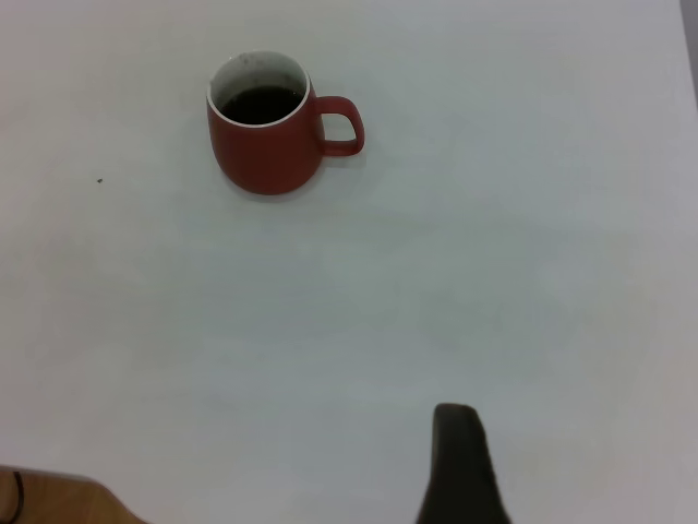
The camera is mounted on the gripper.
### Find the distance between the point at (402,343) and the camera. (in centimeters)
About 51.0 cm.

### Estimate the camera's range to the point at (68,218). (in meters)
About 0.562 m.

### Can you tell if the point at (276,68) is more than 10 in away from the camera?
Yes.

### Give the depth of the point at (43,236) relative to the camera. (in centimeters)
About 55.4 cm.

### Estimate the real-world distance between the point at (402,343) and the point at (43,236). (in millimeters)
About 309 mm.

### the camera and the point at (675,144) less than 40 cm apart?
No.

